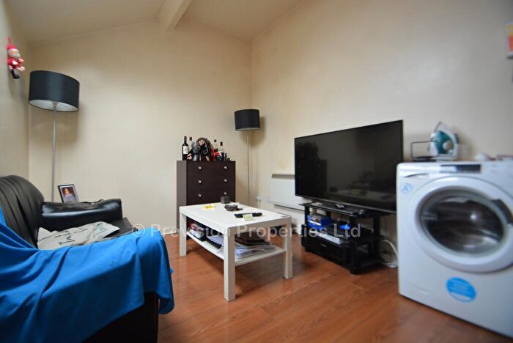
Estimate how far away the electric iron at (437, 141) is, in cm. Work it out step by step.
Edges: (409, 145), (459, 144)
Physical size across the line of sight: about 32.8 cm
Apparent size = sqrt((459 - 409)^2 + (145 - 144)^2) = 50 px
Focal length: about 210 px
Depth = focal length * physical size / apparent size = 210 * 32.8 / 50 = 137.8 cm
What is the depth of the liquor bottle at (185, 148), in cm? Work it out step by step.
Edges: (185, 135), (185, 160)
Physical size across the line of sight: about 30.2 cm
Apparent size = 160 - 135 = 25 px
Depth = focal length * physical size / apparent size = 210 * 30.2 / 25 = 253.7 cm
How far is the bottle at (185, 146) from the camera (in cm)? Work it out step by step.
Edges: (185, 136), (185, 160)
Physical size across the line of sight: about 30.0 cm
Apparent size = 160 - 136 = 24 px
Depth = focal length * physical size / apparent size = 210 * 30.0 / 24 = 262.5 cm
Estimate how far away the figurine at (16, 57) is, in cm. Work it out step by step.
Edges: (10, 37), (15, 79)
Physical size across the line of sight: about 29.4 cm
Apparent size = sqrt((15 - 10)^2 + (79 - 37)^2) = 42 px
Depth = focal length * physical size / apparent size = 210 * 29.4 / 42 = 147.0 cm
